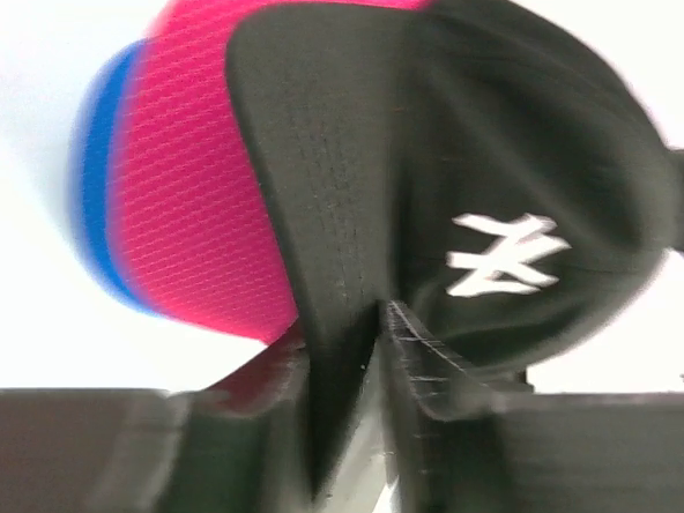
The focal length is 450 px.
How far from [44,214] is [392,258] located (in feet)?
0.500

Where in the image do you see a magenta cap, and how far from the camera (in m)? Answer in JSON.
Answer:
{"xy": [202, 184], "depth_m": 0.183}

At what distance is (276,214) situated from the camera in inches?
4.76

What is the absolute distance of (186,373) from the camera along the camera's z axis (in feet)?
0.855

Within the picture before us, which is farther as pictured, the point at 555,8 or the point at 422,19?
the point at 555,8

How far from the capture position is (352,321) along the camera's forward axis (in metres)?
0.125

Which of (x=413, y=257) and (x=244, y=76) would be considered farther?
(x=413, y=257)

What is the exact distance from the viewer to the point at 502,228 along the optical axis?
0.588 feet

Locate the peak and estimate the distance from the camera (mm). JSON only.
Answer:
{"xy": [329, 266], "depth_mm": 125}

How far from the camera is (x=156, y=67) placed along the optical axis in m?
0.164

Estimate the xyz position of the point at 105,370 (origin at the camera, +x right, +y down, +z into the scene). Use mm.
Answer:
(-114, 55, 217)

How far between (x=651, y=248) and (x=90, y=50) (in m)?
0.274

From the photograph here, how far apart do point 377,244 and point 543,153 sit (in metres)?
0.090

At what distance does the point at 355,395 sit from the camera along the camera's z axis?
0.120m

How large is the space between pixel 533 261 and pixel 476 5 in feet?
0.347

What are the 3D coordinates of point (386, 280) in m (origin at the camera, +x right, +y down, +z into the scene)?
(0.014, 0.007, 0.145)

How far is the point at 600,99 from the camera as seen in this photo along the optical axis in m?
0.178

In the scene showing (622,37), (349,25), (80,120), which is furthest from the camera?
(622,37)

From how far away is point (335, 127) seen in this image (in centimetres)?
14.6

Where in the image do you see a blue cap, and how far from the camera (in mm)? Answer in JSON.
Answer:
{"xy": [95, 196], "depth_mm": 207}
